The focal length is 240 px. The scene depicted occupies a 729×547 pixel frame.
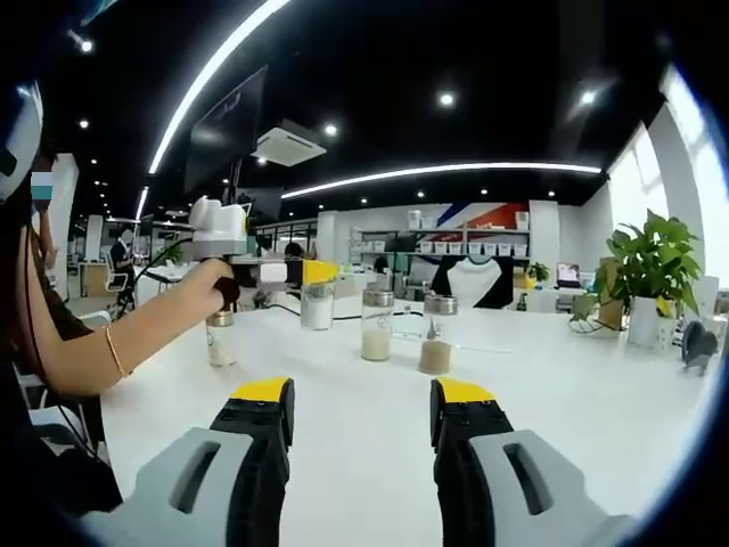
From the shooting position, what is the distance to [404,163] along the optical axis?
13.450ft

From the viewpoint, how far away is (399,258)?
157.61 inches

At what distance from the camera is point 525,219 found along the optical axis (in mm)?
3973

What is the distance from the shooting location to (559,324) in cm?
62.4

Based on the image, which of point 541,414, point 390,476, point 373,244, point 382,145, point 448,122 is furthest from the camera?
point 373,244

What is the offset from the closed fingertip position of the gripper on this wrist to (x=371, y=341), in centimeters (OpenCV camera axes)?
(0.5, 6.0, 27.2)

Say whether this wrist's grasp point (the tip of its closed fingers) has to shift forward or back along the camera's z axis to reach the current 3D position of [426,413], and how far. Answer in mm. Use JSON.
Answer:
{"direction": "forward", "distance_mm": 111}

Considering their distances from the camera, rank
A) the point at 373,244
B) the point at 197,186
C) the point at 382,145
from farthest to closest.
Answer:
the point at 373,244 → the point at 382,145 → the point at 197,186

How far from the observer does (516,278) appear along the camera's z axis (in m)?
2.463

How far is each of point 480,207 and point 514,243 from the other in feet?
3.712

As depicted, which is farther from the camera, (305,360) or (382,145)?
(382,145)

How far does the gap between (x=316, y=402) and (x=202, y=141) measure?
108.9 centimetres

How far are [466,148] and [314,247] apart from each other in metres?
3.880

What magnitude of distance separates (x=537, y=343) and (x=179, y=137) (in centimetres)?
450.2

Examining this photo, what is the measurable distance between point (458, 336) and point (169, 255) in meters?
3.094

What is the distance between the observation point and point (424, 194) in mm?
5306

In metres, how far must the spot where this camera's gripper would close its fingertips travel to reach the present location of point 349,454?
0.114

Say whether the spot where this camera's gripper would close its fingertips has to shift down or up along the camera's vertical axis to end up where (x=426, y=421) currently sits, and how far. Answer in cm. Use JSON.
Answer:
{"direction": "down", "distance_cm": 10.7}

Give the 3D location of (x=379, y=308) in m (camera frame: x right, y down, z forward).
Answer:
(0.029, 0.057, 0.395)

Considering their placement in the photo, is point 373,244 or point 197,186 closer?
point 197,186

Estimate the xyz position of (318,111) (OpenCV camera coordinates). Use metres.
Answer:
(-0.578, -2.144, 2.621)

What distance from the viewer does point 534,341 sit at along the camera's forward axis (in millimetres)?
475

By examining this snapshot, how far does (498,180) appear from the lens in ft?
13.710

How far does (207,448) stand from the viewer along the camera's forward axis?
48 millimetres

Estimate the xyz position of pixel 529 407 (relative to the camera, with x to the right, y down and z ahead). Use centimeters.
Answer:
(21.0, 16.9, 21.4)

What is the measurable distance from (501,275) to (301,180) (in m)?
4.886

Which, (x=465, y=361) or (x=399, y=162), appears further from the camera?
(x=399, y=162)
